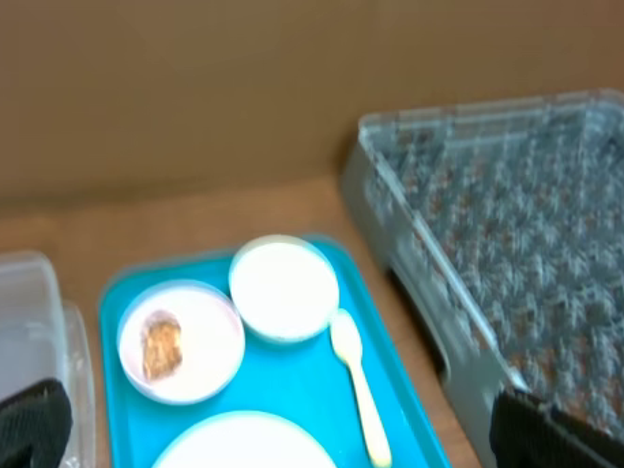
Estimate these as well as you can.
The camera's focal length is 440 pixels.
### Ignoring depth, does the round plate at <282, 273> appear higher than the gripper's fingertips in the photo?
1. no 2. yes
2. yes

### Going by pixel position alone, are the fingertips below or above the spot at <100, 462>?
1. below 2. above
2. above

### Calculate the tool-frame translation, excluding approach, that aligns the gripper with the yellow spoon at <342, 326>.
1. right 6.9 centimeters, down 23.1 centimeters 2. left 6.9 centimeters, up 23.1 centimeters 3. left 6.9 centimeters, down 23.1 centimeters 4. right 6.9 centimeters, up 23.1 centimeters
1. right 6.9 centimeters, down 23.1 centimeters

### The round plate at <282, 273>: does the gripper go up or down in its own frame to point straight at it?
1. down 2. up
1. down

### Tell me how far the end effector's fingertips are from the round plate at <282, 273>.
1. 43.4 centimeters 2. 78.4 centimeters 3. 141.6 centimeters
1. 43.4 centimeters

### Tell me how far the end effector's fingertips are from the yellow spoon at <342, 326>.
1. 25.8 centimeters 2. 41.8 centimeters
2. 41.8 centimeters

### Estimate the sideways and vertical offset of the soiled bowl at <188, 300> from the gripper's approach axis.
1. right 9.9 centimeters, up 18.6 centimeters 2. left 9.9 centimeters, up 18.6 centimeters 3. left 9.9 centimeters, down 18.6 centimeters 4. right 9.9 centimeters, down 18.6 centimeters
3. left 9.9 centimeters, down 18.6 centimeters

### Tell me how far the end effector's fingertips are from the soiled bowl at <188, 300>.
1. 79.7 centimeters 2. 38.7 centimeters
2. 38.7 centimeters

